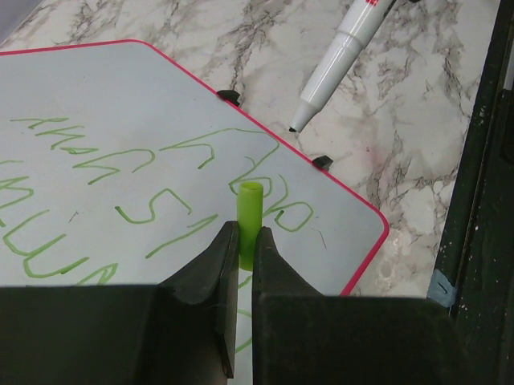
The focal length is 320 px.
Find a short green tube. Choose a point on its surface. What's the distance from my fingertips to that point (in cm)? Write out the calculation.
Where the fingertips would meet: pixel (245, 236), depth ~ 14.9 cm
Short green tube: pixel (250, 196), depth ~ 13.5 cm
Ahead = object depth - fingertip depth = 13.5 - 14.9 = -1.4 cm
Right of the fingertips ~ 0.3 cm
Down from the fingertips ~ -1.9 cm
Straight-line distance = sqrt(ahead**2 + right**2 + down**2) = sqrt((-1.4)**2 + 0.3**2 + (-1.9)**2) = 2.4 cm
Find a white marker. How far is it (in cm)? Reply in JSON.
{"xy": [365, 16], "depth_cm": 8.2}
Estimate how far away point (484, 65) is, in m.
0.431
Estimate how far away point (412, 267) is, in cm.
33.2
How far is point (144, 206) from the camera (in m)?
0.250
